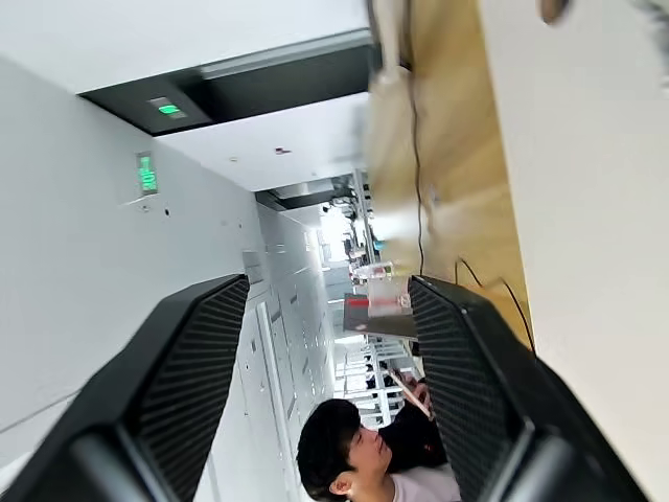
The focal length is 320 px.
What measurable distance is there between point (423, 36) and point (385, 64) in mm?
102

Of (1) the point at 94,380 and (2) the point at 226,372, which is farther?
(2) the point at 226,372

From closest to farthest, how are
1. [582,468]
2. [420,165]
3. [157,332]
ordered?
[582,468], [157,332], [420,165]

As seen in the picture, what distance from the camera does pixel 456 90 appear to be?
1.484 ft

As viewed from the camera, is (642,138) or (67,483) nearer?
(67,483)

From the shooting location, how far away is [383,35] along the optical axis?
0.59m

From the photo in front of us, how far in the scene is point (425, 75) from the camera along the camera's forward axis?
561 millimetres

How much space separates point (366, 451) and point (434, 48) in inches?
36.03

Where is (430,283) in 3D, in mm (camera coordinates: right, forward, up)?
(26, 88, -4)

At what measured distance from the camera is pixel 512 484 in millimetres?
54

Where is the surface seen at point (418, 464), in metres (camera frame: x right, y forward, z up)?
(0.233, 0.902, -0.557)

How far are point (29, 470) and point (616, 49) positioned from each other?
0.32 metres

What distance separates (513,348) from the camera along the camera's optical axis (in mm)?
61

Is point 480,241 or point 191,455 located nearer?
point 191,455

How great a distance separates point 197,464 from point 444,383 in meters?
0.06

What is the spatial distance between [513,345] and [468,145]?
1.490 ft

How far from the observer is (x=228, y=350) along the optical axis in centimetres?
8.7

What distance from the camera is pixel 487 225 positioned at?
434mm

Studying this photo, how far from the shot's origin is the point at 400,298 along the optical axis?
0.63m

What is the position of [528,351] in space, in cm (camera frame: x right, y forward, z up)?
(3.7, 6.1, -1.6)

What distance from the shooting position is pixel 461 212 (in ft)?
1.71

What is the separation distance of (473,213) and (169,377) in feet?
1.60

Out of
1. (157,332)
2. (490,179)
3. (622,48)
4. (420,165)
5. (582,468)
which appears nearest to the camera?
(582,468)
